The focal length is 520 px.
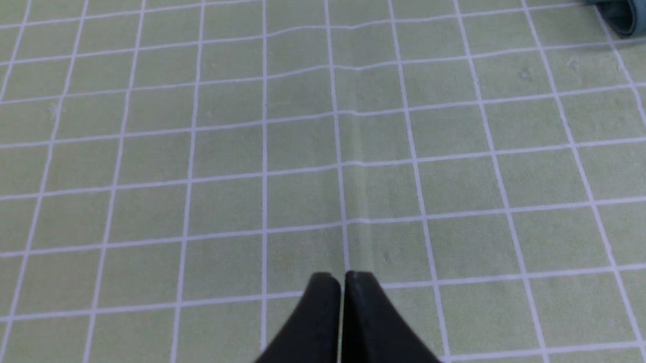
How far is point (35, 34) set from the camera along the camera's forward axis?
0.40 meters

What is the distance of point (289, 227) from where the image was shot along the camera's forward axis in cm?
30.5

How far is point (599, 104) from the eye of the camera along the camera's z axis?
1.067ft

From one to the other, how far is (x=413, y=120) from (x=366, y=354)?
0.865ft

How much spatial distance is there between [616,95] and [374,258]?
7.41 inches

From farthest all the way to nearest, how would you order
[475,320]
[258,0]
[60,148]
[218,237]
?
[258,0] > [60,148] > [218,237] > [475,320]

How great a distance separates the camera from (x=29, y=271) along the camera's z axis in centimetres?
30.7

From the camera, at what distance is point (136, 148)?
342 mm

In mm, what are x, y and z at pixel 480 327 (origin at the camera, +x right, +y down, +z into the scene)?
(81, 75, 268)

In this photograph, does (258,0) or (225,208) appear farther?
(258,0)

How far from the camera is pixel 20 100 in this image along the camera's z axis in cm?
37.1

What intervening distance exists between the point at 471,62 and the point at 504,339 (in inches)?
7.19

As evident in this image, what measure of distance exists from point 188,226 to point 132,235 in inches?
1.30

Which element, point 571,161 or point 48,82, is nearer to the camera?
point 571,161

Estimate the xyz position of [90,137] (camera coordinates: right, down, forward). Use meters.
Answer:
(-0.154, -0.029, 0.350)

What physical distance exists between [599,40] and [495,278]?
7.40 inches

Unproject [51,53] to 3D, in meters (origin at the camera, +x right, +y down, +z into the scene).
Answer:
(-0.201, -0.095, 0.390)

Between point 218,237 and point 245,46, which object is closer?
point 218,237

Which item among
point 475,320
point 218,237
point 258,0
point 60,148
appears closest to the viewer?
point 475,320

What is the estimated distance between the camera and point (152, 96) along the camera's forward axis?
0.36 m

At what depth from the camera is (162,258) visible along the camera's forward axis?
0.30m

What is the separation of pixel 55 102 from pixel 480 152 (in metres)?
0.29

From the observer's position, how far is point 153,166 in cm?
33.4
